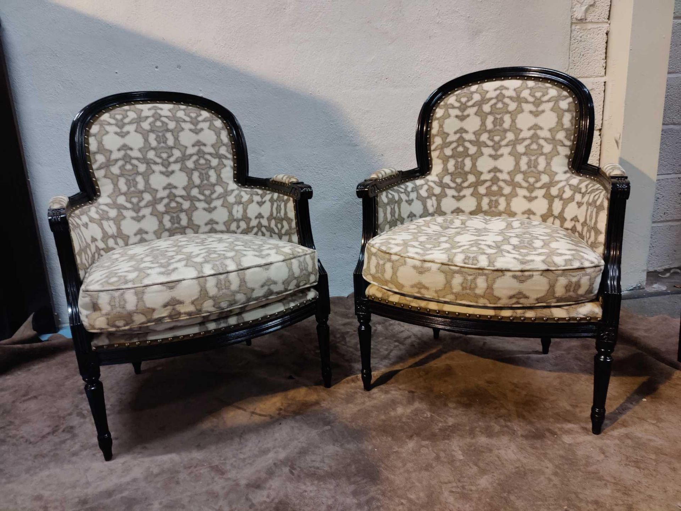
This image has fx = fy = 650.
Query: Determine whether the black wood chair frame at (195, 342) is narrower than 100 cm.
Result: Yes.
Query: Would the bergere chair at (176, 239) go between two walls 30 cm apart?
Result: No.
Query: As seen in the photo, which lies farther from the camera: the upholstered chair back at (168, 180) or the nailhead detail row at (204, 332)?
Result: upholstered chair back
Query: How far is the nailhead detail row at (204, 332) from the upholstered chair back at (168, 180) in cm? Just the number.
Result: 55
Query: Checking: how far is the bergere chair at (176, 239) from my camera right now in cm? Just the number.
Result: 169
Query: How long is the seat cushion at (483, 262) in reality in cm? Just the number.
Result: 53
